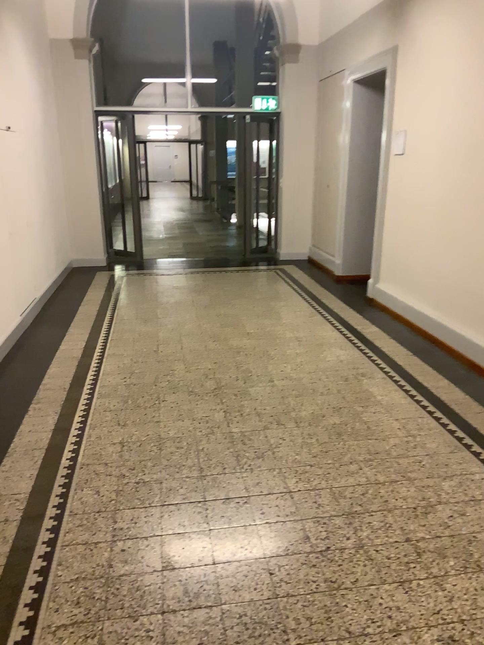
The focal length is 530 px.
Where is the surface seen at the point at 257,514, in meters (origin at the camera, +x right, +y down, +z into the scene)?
(0.07, 0.87, 2.35)

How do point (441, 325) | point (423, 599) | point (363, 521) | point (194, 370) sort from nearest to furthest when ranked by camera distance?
point (423, 599)
point (363, 521)
point (194, 370)
point (441, 325)

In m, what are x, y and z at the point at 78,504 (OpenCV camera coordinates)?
(-0.74, 0.85, 2.42)

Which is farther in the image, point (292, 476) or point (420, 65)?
point (420, 65)

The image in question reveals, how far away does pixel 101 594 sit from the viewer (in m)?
1.91

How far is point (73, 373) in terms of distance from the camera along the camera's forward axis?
3873 mm

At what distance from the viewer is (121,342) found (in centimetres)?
448

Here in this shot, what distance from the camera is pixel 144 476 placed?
2.62 m

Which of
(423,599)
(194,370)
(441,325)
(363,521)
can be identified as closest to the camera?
(423,599)

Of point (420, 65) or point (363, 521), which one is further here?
point (420, 65)

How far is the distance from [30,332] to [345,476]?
10.4 feet

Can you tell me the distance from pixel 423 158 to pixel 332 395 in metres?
2.23

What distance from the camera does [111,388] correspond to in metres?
3.63

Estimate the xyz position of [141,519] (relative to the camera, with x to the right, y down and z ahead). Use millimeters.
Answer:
(-431, 879, 2307)

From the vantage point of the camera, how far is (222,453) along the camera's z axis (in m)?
2.83

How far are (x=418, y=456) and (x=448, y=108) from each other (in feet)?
9.13

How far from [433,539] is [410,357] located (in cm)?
214

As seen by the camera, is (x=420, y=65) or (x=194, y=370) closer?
(x=194, y=370)

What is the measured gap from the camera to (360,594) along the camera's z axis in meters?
1.91

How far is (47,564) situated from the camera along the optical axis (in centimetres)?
206

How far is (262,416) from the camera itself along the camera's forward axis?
3.25 m

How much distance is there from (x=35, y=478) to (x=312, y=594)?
1.44 metres

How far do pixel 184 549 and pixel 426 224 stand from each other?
3394mm
